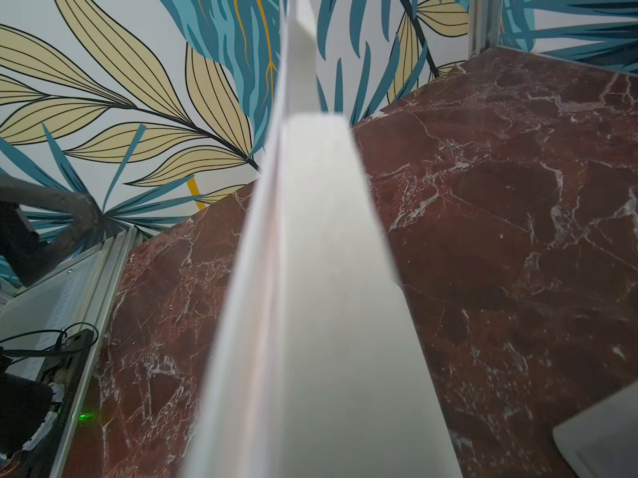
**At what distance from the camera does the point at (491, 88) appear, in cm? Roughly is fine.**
39 cm.

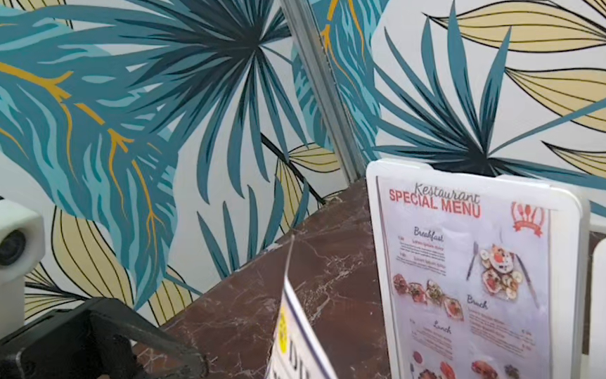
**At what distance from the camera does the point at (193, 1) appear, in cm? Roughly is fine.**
77 cm.

